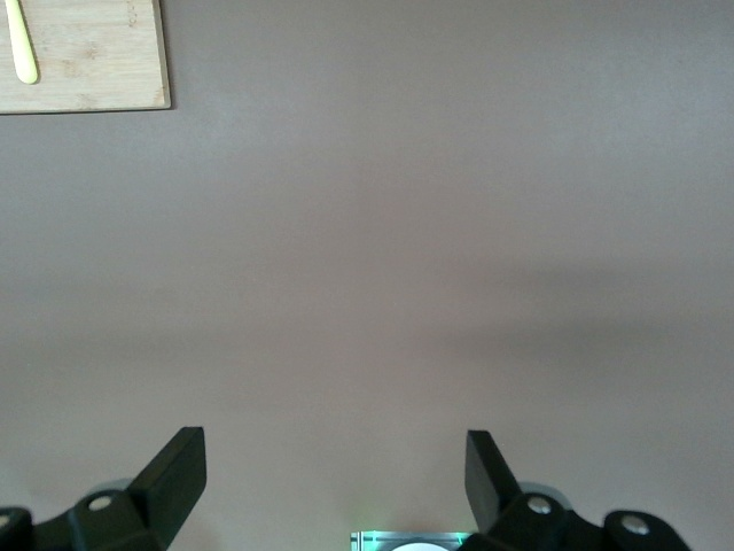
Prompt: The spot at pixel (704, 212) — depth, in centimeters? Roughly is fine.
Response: 56 cm

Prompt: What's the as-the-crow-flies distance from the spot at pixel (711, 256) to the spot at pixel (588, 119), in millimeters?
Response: 244 mm

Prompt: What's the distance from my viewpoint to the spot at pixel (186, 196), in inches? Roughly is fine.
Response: 22 in

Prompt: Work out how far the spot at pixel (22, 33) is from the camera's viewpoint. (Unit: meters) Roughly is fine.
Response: 0.52 m

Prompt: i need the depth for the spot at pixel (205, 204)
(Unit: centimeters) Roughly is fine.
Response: 57 cm

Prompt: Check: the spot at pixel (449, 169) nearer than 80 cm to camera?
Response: yes

